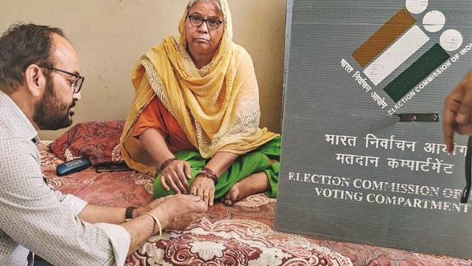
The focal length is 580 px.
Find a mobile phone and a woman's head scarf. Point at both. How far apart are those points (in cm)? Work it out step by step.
Mobile phone: at (112, 166), depth ≈ 235.3 cm
Woman's head scarf: at (198, 95), depth ≈ 219.6 cm
Difference in the image plane ≈ 45.5 cm
Depth difference = 235.3 - 219.6 = 15.7 cm
Distance = √(difference in the image plane² + depth difference²) = √(45.5² + 15.7²) = 48.1 cm
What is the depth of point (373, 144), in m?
1.556
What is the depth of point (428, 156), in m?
1.535
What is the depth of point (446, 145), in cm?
151.9
